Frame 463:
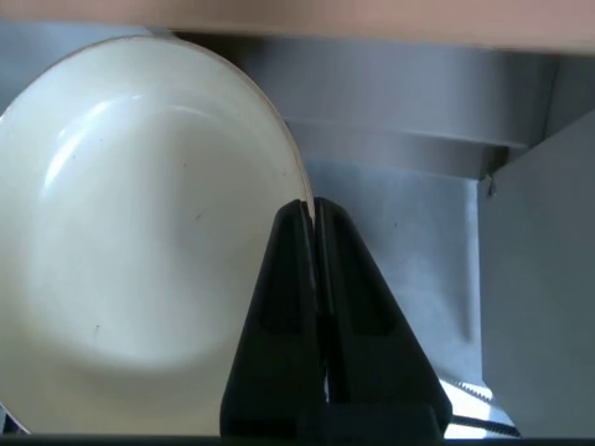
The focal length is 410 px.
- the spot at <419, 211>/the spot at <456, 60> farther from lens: the spot at <419, 211>
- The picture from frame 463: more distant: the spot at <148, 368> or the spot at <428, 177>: the spot at <428, 177>
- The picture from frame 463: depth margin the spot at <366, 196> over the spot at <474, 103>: 16.9 inches
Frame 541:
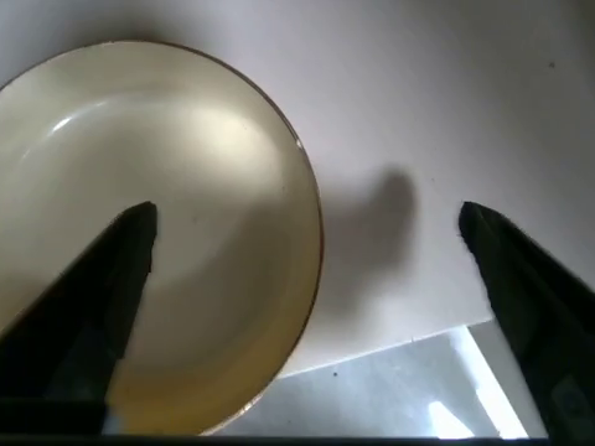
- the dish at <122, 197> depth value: 6.6 inches
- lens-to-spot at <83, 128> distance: 6.6 inches
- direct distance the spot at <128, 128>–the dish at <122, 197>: 1.2 inches
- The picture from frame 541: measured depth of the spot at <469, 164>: 6.6 inches
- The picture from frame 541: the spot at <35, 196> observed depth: 6.6 inches
